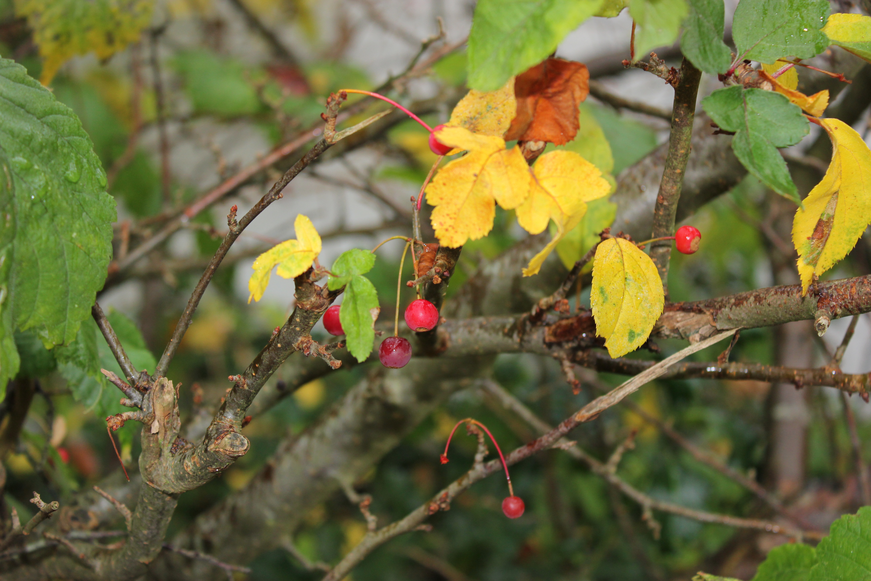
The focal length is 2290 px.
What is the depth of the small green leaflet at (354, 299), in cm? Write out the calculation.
Edge pixels: (350, 249), (358, 362)
Physical span: about 2.8 cm
Apparent span = sqrt((358 - 350)^2 + (362 - 249)^2) = 113 px
Depth = focal length * physical span / apparent span = 2290 * 2.8 / 113 = 56.7 cm
